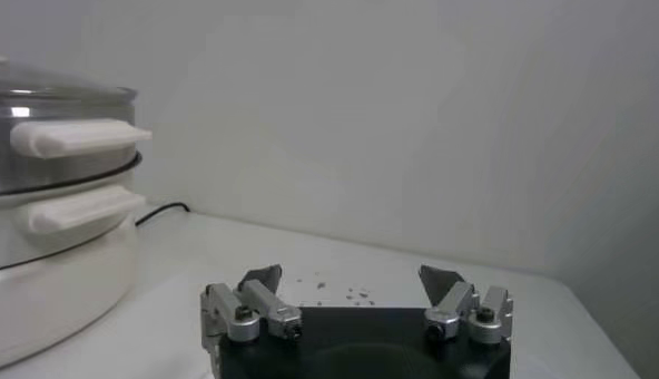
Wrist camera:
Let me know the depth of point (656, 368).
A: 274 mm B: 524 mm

B

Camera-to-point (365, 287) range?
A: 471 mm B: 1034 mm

A

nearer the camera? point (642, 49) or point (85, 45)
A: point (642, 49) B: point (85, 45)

A

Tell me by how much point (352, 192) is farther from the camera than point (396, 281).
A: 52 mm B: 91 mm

B

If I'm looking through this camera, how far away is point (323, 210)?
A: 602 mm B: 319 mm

A

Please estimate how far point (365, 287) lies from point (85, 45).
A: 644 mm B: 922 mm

A

